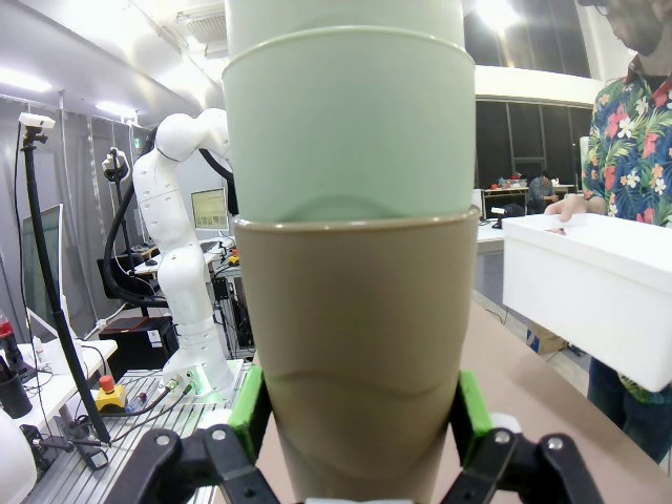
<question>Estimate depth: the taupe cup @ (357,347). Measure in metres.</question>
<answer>0.09m</answer>
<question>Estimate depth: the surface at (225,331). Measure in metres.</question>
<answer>2.44m</answer>
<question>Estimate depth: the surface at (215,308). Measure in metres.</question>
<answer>2.43m</answer>
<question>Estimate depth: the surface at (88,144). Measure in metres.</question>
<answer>3.61m</answer>
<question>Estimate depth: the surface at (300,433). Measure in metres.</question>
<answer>0.11m</answer>
